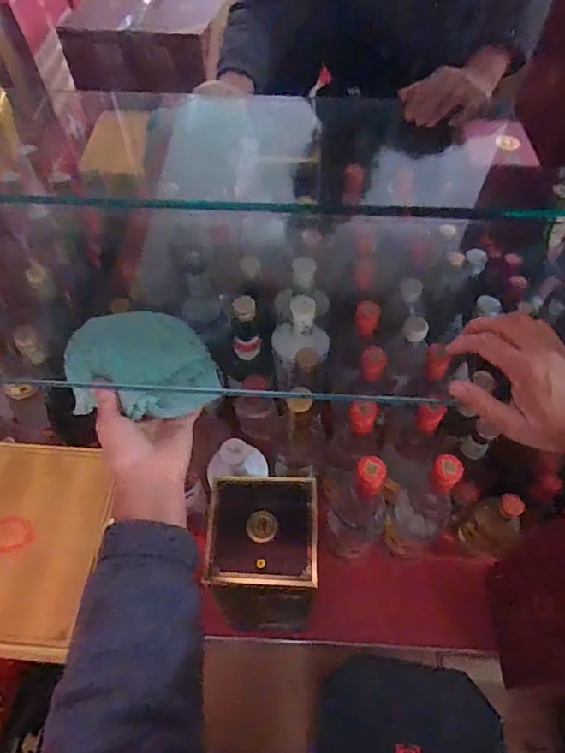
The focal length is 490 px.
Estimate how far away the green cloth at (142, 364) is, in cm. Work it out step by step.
Endpoints: (63, 365), (216, 366)
Real span: about 14.0 cm
Span in pixels = sqrt((216 - 63)^2 + (366 - 365)^2) = 153 px
Depth = focal length * real span / span in pixels = 490 * 14.0 / 153 = 44.8 cm
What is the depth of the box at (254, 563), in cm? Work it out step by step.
Endpoints: (260, 478), (260, 631)
Real span: about 18.2 cm
Span in pixels = 631 - 478 = 153 px
Depth = focal length * real span / span in pixels = 490 * 18.2 / 153 = 58.3 cm
